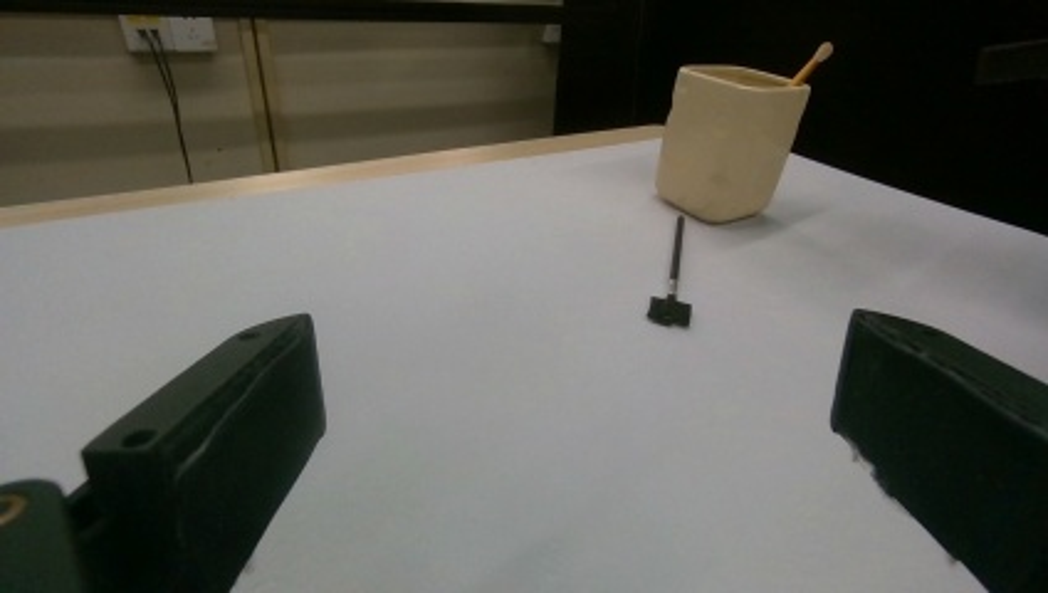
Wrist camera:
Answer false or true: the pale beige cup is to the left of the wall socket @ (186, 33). false
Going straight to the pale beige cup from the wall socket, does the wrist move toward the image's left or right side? right
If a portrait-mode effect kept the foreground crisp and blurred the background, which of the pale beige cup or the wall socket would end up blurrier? the wall socket
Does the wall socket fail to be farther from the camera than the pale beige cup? no
